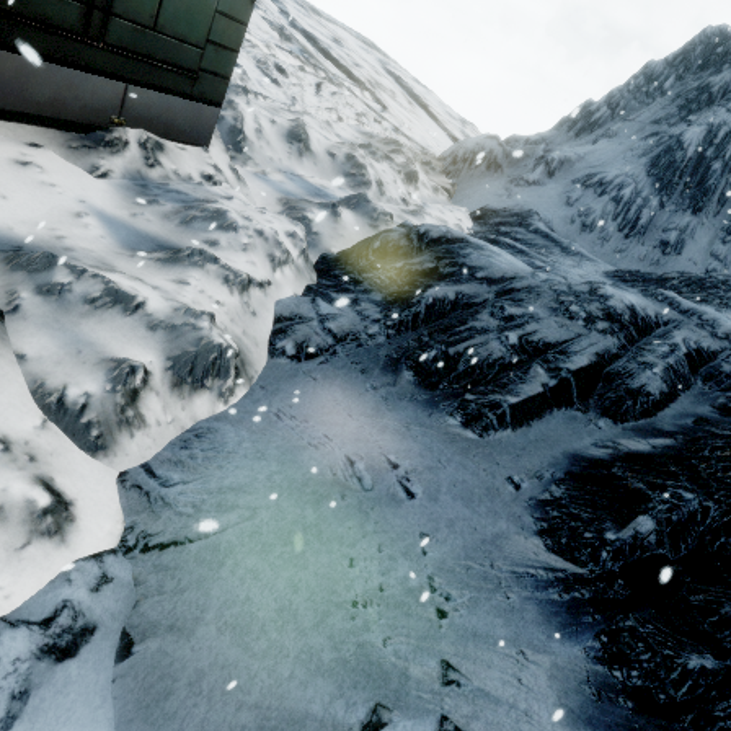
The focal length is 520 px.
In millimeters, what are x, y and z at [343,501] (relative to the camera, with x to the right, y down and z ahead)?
(-199, 1197, 4746)

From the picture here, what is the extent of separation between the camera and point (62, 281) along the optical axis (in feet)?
15.6

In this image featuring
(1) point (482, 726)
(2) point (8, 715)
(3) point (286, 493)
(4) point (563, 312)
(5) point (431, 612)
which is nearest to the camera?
(2) point (8, 715)

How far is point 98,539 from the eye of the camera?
3856 millimetres

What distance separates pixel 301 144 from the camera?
12455 millimetres

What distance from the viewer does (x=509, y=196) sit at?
64.1 feet

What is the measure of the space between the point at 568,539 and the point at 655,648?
1.06 meters

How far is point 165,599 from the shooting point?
372 cm

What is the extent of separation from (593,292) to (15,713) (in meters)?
8.30

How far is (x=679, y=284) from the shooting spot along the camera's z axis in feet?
40.2

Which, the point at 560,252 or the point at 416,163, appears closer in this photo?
the point at 560,252

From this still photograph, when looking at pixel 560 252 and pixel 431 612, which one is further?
pixel 560 252

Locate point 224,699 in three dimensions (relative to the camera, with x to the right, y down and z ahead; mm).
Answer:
(-865, 2026, 3336)

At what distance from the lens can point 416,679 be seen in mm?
3658

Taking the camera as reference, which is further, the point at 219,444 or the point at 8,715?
the point at 219,444

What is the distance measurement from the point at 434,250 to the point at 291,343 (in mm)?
3693

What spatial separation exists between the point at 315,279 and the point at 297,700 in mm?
5996

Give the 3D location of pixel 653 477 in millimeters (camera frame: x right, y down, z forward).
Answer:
(2964, 1132, 5457)

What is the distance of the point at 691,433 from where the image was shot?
6.45m

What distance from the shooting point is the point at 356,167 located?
1344 centimetres

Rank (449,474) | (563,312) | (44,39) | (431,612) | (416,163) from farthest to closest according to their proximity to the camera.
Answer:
(416,163), (563,312), (44,39), (449,474), (431,612)

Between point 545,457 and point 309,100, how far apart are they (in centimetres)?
1677

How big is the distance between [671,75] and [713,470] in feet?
76.0
